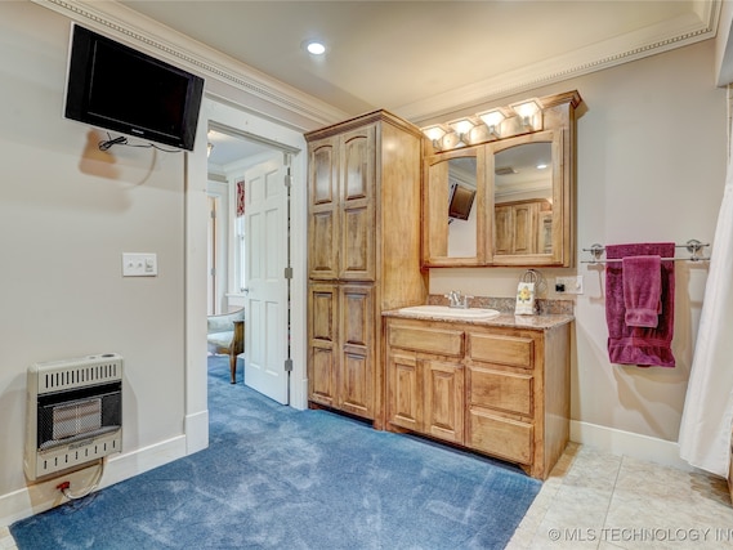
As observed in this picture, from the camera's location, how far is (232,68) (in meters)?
2.62

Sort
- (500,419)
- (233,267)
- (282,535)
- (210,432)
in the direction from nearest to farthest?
(282,535), (500,419), (210,432), (233,267)

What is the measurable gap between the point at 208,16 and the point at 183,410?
7.59 ft

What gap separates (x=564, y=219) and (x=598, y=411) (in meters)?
1.25

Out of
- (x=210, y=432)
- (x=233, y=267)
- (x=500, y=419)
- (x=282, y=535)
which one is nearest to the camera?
(x=282, y=535)

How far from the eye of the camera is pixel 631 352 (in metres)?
2.24

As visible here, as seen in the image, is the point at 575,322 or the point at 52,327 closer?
the point at 52,327

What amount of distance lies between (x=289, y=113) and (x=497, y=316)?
2215mm

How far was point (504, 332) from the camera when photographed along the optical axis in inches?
85.6

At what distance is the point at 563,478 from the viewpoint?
208 centimetres

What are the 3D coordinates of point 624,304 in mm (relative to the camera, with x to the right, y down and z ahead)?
(1528, 175, 2259)

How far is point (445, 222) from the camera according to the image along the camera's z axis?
3.05 m

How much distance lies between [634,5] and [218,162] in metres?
4.56

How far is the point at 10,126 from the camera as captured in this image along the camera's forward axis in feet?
5.83

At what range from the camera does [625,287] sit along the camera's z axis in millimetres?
2232

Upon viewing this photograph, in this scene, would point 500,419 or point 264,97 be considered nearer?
point 500,419

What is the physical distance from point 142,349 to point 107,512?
791 millimetres

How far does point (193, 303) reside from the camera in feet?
7.91

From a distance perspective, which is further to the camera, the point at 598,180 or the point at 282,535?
the point at 598,180

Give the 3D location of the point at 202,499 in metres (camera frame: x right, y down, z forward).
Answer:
(-0.82, 1.12, 1.93)

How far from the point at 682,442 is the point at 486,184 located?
74.2 inches

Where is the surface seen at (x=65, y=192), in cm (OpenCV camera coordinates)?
(-150, -41, 193)

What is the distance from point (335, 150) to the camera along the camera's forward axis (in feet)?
9.89
